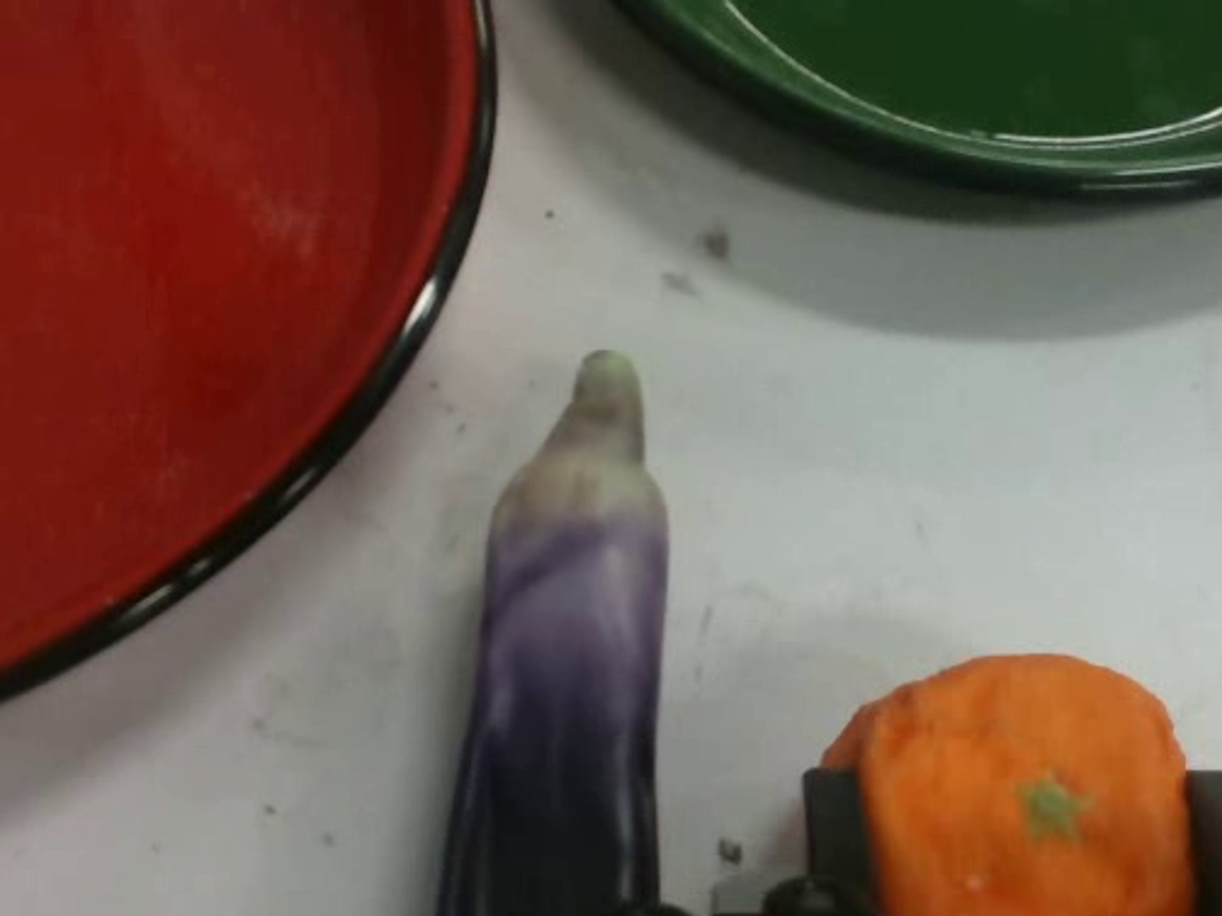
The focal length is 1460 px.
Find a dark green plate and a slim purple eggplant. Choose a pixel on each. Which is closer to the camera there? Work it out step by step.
Dark green plate: pixel (1050, 95), depth ≈ 29.4 cm
Slim purple eggplant: pixel (552, 832), depth ≈ 21.1 cm
Comparison: 21.1 < 29.4
Closer: slim purple eggplant
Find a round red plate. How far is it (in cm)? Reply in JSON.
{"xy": [239, 193], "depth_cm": 27.6}
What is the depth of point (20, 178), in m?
0.277
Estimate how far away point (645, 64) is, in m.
0.296
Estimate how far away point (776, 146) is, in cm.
29.0
